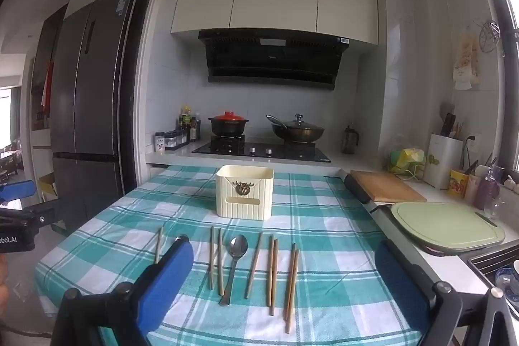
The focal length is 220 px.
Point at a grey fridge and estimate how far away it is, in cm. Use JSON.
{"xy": [96, 154], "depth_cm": 96.0}
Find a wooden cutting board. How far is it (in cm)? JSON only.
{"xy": [383, 186], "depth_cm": 75.4}
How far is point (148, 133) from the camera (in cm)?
103.4
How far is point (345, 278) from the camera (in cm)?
40.5
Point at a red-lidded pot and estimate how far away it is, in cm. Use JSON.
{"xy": [229, 124], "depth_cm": 123.5}
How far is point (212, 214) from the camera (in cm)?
63.0
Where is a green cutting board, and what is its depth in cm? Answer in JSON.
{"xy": [447, 227], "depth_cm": 46.8}
